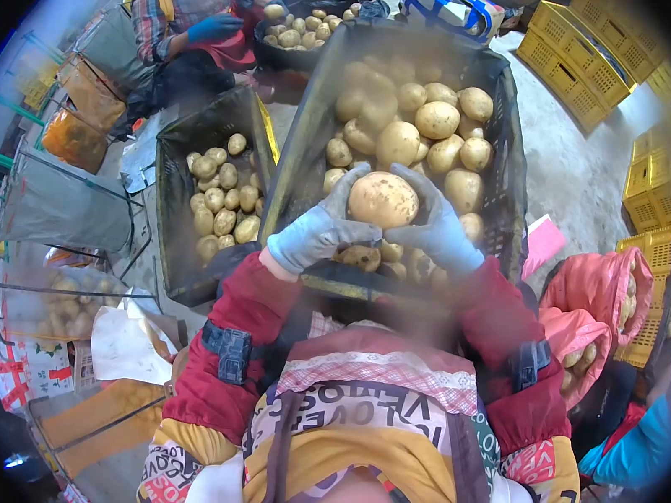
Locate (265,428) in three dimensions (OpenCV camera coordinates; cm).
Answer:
(-7.1, 17.9, 20.9)

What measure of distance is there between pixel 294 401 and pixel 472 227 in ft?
1.342

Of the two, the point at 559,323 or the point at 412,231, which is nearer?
the point at 412,231

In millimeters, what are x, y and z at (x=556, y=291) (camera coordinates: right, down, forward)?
(742, 128, 620)

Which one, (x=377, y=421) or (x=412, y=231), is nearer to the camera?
(x=377, y=421)

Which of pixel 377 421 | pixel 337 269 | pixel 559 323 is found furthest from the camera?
pixel 559 323

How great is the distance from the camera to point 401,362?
26.1 centimetres

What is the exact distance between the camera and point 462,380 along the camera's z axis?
0.812 ft

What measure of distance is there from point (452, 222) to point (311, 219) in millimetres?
176

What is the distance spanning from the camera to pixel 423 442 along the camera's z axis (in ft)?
0.578

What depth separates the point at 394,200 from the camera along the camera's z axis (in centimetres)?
29.0

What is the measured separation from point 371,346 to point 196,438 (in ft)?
0.777

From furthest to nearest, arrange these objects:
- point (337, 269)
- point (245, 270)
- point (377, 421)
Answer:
1. point (337, 269)
2. point (245, 270)
3. point (377, 421)

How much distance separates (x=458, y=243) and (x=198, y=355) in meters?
0.367

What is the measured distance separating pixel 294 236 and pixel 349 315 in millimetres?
348

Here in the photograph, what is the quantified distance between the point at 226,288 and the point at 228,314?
34 millimetres

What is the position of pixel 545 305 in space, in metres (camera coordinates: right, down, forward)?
(0.721, 0.179, 0.652)

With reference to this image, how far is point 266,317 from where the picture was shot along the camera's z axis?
1.029 feet

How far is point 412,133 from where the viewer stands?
1.440ft

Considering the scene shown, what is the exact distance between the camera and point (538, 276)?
2.277 feet

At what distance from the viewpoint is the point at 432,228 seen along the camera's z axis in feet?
0.987

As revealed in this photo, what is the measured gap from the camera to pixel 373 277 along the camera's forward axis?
37.3 centimetres

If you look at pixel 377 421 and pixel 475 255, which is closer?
pixel 377 421
